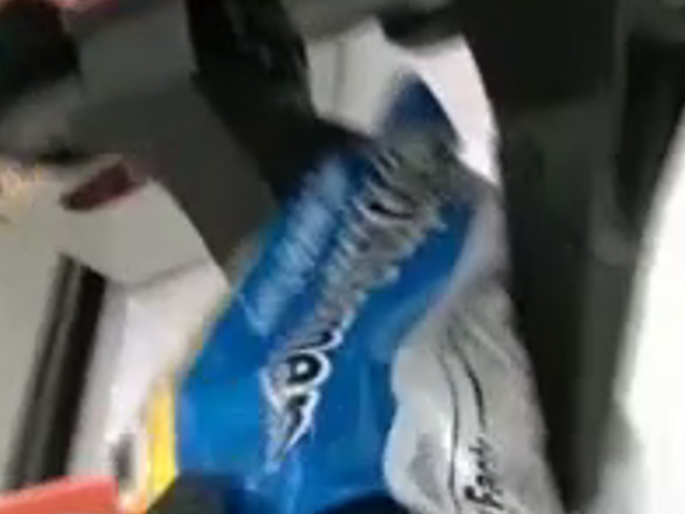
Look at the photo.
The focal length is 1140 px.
Query: Which is at less depth: point (x=410, y=215) or point (x=256, y=141)? Reply in plain English.
Result: That would be point (x=410, y=215).
Query: Give me the direct distance from point (x=564, y=243) to point (x=256, y=141). (in centimetres) Roughly is fine. Reply in plain English.
Result: My estimate is 5 centimetres.
Query: How far does point (x=592, y=438) lie from the point of view of this shot? (in centimetres) Roughly is fine. Reply in plain English.
Result: Roughly 15 centimetres.
Query: Length of the straight line joining point (x=410, y=215) and point (x=634, y=180)? (in centimetres) Roughly is fine. Reply in plain English.
Result: Close to 4 centimetres.
